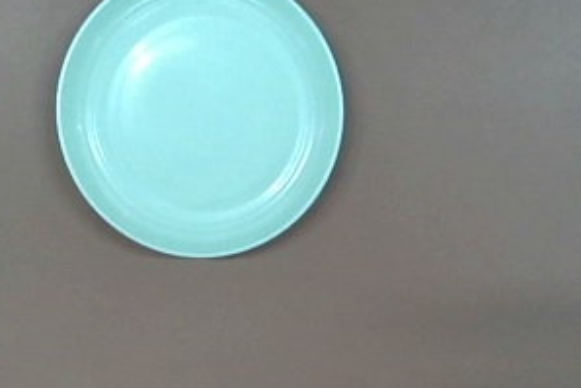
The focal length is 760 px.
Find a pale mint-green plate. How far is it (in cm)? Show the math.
Position in the image: (199, 110)
Opposite edges: (55, 111), (344, 111)
Size in the image = 344 - 55 = 289 px
True size: about 20.0 cm
Distance = focal length * true size / size in the image = 760 * 20.0 / 289 = 52.6 cm
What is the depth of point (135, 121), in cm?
54.0
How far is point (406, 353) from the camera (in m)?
0.588
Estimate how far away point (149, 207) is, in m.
0.553
